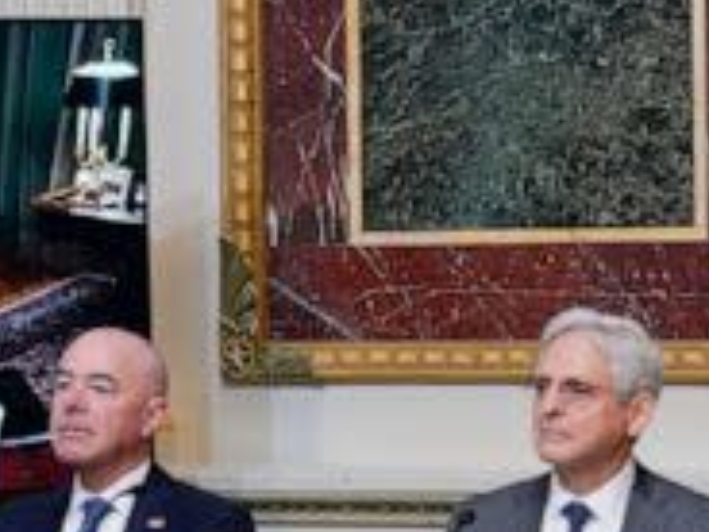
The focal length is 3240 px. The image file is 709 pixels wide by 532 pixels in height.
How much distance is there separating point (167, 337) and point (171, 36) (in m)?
0.65

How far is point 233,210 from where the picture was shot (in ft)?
22.9

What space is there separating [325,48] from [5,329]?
104cm

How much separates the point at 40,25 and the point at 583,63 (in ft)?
3.81

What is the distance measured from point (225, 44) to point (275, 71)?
123 mm

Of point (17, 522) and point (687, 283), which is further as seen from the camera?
point (687, 283)

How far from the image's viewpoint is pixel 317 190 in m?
6.96

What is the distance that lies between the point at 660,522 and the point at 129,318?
1.99m

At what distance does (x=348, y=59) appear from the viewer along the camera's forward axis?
6.94 meters

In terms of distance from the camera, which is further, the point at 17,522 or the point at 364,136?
the point at 364,136

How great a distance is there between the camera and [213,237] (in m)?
7.03

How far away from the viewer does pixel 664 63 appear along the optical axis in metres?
6.76

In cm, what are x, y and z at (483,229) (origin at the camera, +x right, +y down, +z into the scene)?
(27, -8, 686)

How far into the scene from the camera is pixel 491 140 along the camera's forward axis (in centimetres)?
686

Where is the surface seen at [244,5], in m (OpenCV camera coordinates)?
(-0.24, -0.56, 7.00)

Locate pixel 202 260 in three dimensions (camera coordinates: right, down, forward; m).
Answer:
(-0.33, -0.01, 7.04)

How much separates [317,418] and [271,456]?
132 millimetres

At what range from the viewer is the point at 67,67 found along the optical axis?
644cm

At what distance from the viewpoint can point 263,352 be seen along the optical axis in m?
6.96

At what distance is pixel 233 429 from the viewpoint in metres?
7.00
